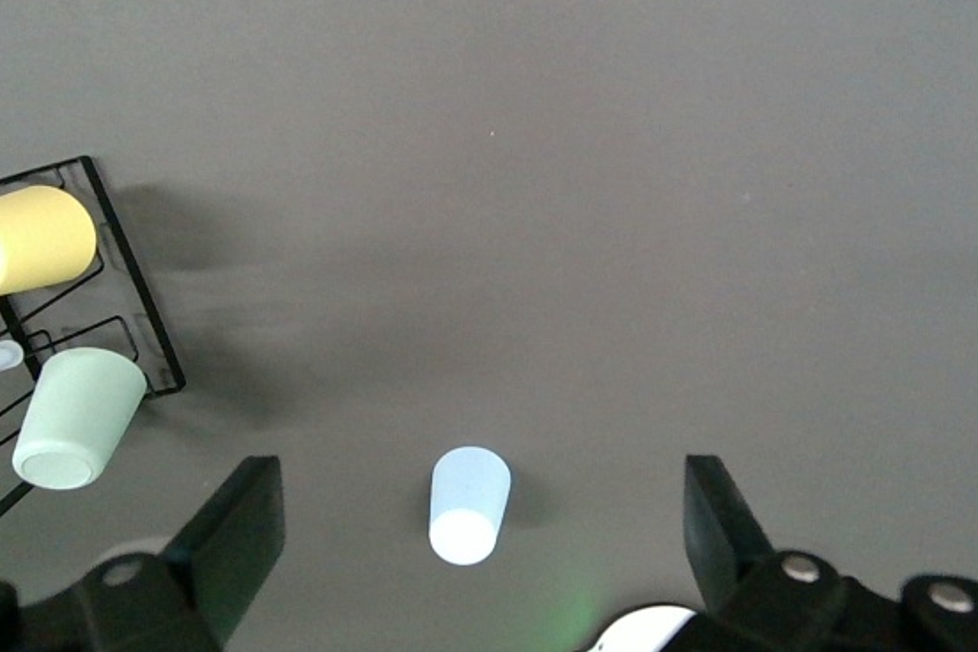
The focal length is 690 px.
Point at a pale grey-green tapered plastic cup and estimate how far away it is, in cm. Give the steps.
Position in the image: (91, 387)
Edge pixels: (53, 488), (104, 350)
Size in the image = √((104 - 53)² + (488 - 350)²) = 147 px
Real size ≈ 10.5 cm
Distance = focal length · real size / size in the image = 690 · 10.5 / 147 = 49.3 cm
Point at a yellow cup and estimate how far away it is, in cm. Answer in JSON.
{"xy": [23, 240], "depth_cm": 46.5}
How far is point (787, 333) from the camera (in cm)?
61.9
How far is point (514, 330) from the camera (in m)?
0.622
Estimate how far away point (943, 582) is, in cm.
9.8
